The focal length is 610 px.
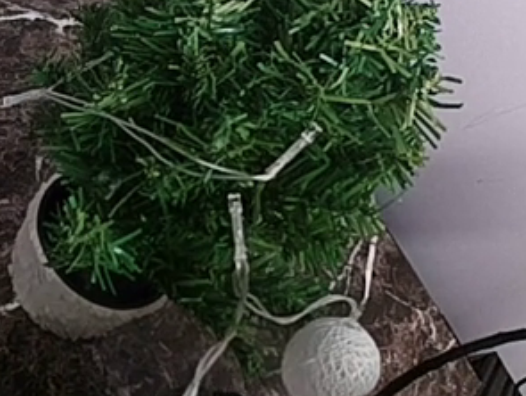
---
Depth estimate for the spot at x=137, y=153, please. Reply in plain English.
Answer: Estimated at 23.0 cm.
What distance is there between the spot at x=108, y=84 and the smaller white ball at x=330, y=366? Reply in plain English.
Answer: Just about 16.5 cm.
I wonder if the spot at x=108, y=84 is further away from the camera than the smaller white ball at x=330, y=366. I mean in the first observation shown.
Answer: No
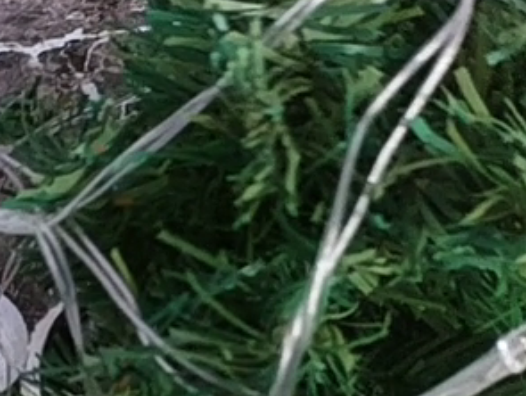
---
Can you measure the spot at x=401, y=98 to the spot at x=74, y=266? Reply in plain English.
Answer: Best guess: 5.9 cm.
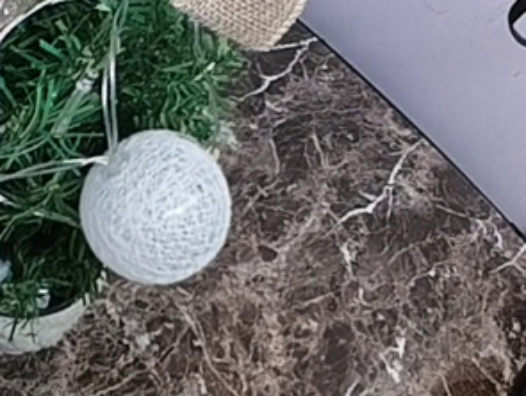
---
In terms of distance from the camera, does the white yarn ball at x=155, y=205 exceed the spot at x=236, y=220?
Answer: No
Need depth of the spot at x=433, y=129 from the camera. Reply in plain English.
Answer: 75.7 cm, roughly.
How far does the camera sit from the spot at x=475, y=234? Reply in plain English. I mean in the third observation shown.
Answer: Approximately 62.0 cm.
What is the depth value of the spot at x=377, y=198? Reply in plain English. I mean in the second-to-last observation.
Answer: That's 8.1 cm.
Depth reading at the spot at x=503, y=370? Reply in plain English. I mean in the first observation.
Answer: Somewhere near 75.1 cm.
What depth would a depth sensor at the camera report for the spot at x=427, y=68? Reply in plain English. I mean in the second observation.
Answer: Its depth is about 8.2 cm.
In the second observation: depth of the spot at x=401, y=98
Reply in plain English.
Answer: About 7.9 cm.
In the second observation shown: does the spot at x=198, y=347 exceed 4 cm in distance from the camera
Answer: Yes
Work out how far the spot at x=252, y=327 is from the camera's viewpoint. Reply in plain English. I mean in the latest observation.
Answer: I'd say 44.5 cm.
